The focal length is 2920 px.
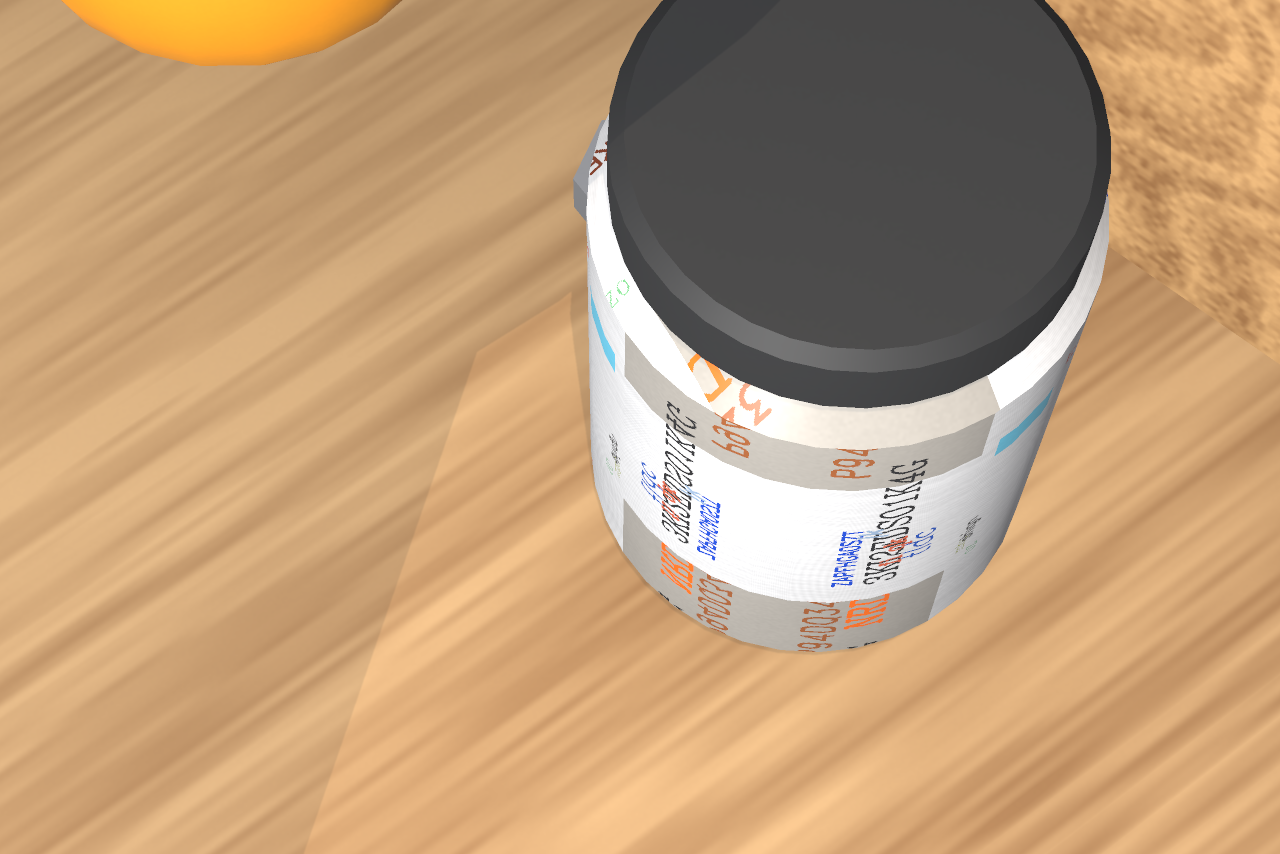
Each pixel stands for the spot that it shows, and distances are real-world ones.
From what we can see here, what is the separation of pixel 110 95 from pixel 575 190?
7.8 cm

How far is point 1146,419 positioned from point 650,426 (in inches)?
4.20

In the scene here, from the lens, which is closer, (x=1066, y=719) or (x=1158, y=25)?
(x=1158, y=25)

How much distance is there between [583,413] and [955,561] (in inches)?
2.73

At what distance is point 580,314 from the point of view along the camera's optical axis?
1.494 ft

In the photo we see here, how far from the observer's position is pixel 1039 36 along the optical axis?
351 millimetres

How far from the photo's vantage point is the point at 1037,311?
1.116 feet

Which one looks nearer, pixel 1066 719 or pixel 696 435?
pixel 696 435

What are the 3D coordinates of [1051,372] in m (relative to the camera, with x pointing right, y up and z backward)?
(0.051, 0.007, -0.360)

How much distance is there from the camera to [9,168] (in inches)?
18.27

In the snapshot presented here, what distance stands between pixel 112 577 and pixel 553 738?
71 mm

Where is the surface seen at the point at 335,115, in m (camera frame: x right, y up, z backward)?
(-0.049, 0.050, -0.468)

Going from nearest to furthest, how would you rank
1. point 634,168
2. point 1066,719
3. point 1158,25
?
point 634,168, point 1158,25, point 1066,719

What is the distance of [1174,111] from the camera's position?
416mm

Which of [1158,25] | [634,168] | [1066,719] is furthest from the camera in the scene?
[1066,719]

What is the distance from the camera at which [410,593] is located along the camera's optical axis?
43.8 cm

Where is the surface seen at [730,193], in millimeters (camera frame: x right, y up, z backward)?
(11, 27, -343)

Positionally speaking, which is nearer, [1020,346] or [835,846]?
[1020,346]

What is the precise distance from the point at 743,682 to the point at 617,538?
0.03 metres

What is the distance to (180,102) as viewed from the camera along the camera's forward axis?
469 mm

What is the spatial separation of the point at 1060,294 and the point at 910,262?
1.9 centimetres

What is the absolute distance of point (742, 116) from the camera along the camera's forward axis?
0.35 metres

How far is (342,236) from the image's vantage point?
0.46 metres
